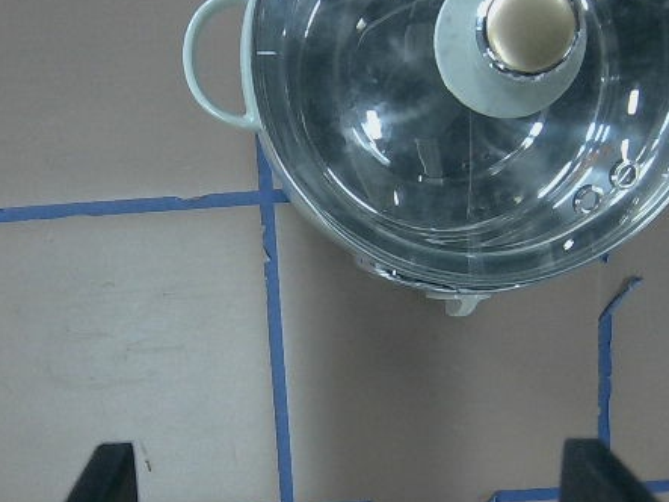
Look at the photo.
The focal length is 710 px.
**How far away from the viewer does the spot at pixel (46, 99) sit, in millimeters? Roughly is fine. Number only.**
477

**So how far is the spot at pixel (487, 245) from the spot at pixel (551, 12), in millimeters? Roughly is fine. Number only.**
127

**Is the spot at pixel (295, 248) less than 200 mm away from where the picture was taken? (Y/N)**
N

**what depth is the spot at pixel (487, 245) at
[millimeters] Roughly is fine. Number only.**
384

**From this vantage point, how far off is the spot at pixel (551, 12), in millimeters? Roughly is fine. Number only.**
299

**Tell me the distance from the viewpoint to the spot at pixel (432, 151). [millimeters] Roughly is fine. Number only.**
404

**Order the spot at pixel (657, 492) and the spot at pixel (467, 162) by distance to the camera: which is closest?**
spot at pixel (467, 162)

